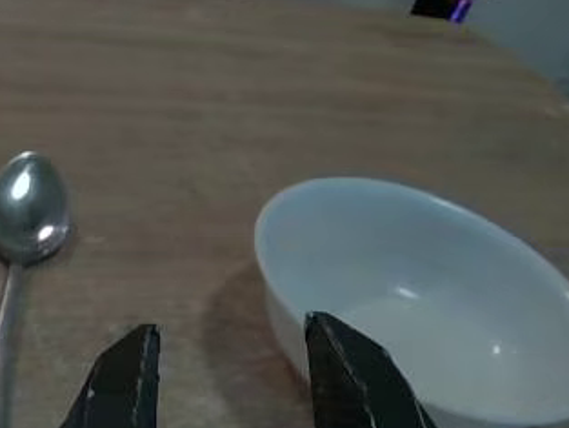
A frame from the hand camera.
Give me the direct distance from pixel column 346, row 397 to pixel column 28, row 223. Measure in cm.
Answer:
23.9
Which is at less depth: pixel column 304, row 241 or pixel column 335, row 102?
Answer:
pixel column 304, row 241
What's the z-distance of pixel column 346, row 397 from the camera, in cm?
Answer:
9.1
